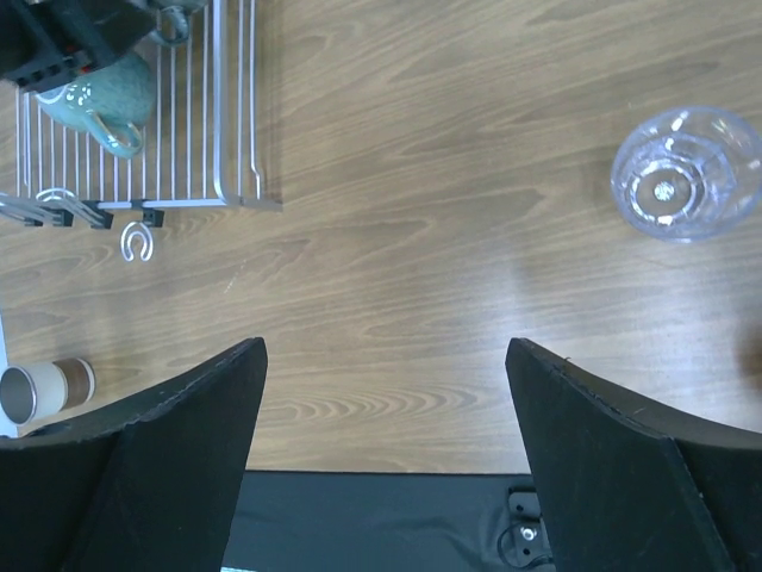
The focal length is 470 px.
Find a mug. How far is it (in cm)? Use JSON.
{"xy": [38, 390], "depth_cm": 58.5}
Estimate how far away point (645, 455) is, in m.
0.074
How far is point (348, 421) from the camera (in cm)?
50.6
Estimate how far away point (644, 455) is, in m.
0.075
